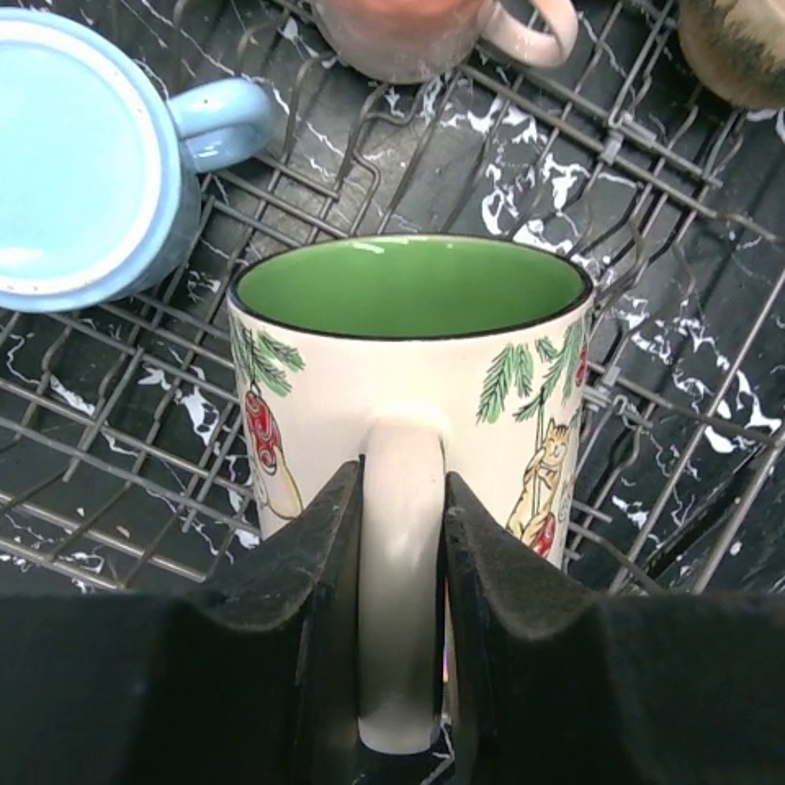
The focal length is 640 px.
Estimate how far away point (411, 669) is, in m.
0.119
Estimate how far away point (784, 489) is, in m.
0.382
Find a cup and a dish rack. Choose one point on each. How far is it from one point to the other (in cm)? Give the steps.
Cup: at (51, 197), depth ≈ 22.1 cm
Dish rack: at (33, 473), depth ≈ 33.0 cm
Gap in the image plane ≈ 13.0 cm
Depth gap = 33.0 - 22.1 = 10.9 cm
Total distance = √(gap in the image plane² + depth gap²) = √(13.0² + 10.9²) = 17.0 cm
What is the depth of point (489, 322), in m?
0.223
